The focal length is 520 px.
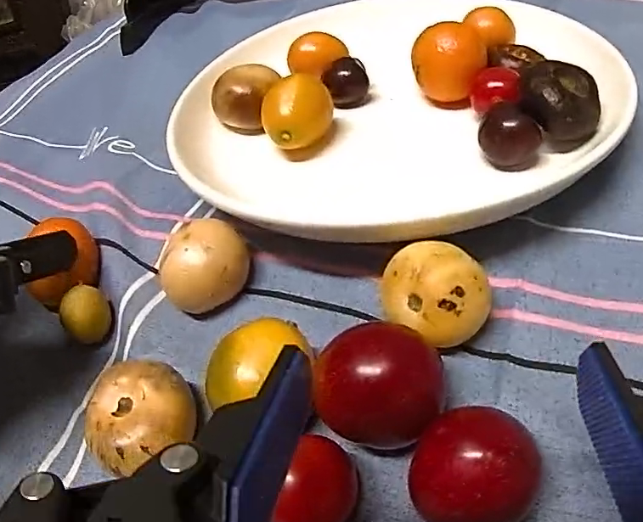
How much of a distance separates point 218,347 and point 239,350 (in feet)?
0.04

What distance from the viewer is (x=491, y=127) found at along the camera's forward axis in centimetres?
22.7

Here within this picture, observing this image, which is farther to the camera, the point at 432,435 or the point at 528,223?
the point at 528,223

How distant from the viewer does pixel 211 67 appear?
0.32 metres

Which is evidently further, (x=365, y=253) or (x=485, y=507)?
(x=365, y=253)

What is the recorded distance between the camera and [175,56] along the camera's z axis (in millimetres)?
419

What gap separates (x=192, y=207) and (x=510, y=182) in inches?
6.49

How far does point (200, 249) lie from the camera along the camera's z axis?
0.700 ft

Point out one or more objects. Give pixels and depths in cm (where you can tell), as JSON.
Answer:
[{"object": "smaller red fruit", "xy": [314, 486], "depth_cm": 14.0}, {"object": "small yellow fruit", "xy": [85, 314], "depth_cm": 21.8}, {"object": "white plate", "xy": [386, 202]}]

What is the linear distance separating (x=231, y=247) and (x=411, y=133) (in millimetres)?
119

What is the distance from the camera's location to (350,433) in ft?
0.50

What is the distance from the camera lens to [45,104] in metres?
0.43

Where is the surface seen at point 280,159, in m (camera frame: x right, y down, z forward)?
(-0.023, -0.054, 0.279)

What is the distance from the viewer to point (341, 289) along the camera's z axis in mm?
215

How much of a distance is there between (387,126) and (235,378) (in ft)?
0.57

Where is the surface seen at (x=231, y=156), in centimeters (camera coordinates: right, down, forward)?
(-5.2, -5.7, 28.6)

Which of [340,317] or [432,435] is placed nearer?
[432,435]

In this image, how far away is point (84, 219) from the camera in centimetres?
28.4
